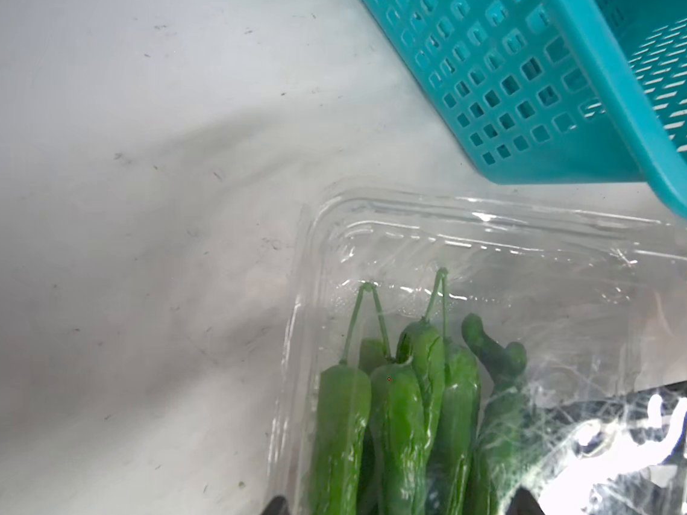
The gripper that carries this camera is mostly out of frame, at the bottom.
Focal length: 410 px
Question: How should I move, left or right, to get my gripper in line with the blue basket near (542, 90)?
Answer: Right

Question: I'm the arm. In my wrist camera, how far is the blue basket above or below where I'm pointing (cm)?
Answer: 8.1 centimeters up

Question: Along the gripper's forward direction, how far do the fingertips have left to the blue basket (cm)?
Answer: 9.9 centimeters

